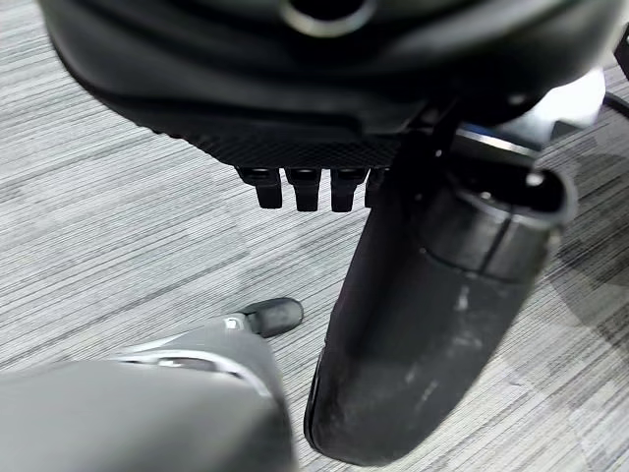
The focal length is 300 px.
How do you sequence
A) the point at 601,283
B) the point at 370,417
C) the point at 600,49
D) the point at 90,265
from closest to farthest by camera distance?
the point at 600,49 < the point at 370,417 < the point at 90,265 < the point at 601,283

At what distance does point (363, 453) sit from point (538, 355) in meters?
0.778

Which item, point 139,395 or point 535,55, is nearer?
point 535,55

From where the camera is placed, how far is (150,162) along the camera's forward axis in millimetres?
575

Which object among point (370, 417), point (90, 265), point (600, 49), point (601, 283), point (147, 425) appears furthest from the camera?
point (601, 283)

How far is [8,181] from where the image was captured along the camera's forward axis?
52.1 cm

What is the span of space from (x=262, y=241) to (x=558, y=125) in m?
0.570

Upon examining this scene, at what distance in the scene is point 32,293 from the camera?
19.83 inches

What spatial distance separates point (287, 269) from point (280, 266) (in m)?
0.015

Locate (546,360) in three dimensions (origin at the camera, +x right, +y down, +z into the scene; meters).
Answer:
(0.484, 0.248, 0.676)

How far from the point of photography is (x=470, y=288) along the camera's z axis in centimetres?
4.6

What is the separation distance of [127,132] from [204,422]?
63.4cm

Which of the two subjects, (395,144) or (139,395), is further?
(139,395)

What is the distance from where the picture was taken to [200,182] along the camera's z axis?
587mm

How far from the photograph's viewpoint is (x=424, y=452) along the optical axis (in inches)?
23.36

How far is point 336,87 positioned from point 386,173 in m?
0.019

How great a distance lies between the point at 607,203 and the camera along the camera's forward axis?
790 millimetres

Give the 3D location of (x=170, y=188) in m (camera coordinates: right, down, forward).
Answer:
(-0.310, -0.118, 0.574)

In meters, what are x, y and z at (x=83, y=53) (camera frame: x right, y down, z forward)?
(-0.039, -0.031, 0.047)

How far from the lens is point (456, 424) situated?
61.5 cm

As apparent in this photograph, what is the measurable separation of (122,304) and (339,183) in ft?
1.847

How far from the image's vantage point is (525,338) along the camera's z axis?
67.4 centimetres

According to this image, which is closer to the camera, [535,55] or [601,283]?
[535,55]
